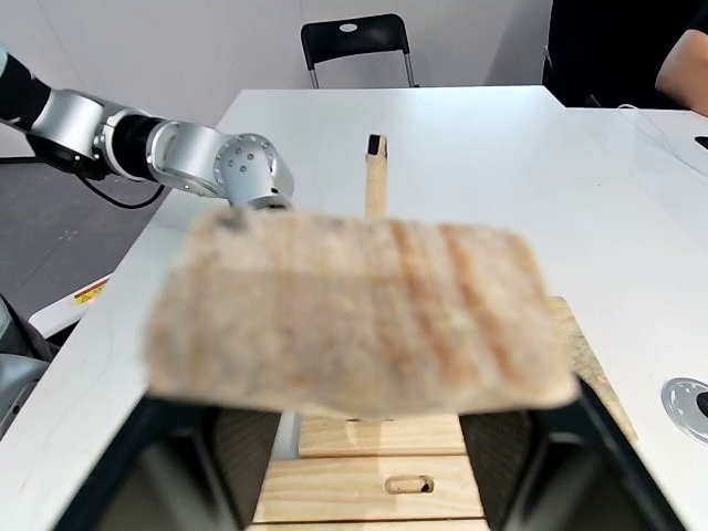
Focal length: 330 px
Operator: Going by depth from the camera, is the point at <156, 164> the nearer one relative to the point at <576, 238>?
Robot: yes
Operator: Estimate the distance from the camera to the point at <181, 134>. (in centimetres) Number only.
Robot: 31.6
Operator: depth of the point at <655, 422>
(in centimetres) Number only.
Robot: 26.1
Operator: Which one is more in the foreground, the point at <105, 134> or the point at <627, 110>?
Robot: point at <105, 134>
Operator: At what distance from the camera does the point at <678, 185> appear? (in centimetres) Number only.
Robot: 48.5
